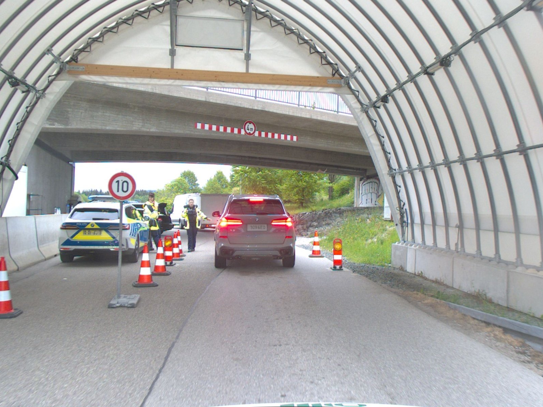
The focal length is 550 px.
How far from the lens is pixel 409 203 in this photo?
14.0m

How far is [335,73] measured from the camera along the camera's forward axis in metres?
14.5

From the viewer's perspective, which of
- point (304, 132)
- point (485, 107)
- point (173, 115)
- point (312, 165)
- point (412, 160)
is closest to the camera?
point (485, 107)

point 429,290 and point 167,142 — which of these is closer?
point 429,290

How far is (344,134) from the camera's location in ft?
102

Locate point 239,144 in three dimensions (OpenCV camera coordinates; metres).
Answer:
(-1.95, -3.40, 33.25)

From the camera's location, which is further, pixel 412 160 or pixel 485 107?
pixel 412 160

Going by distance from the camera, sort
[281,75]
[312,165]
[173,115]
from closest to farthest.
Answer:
[281,75], [173,115], [312,165]

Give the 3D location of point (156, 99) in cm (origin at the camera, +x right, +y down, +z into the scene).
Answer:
(-499, -429, 2400)

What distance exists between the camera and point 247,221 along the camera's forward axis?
12707mm

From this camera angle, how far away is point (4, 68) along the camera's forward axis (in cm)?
1114

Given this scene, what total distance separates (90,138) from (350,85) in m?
18.1

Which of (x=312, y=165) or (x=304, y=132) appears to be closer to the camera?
(x=304, y=132)

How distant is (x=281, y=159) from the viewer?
40.8m

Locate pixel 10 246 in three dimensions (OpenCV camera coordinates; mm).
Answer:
(-5834, 911, 12514)

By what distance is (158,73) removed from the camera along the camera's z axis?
1388 centimetres

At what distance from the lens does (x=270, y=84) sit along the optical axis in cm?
1426

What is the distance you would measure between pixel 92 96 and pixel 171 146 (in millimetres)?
7999

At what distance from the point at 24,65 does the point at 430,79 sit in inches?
332

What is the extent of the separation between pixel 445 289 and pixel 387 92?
4703 millimetres

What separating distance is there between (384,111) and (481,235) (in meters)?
4.32

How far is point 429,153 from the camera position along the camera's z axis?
1195 cm

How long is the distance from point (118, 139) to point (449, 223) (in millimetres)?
21583
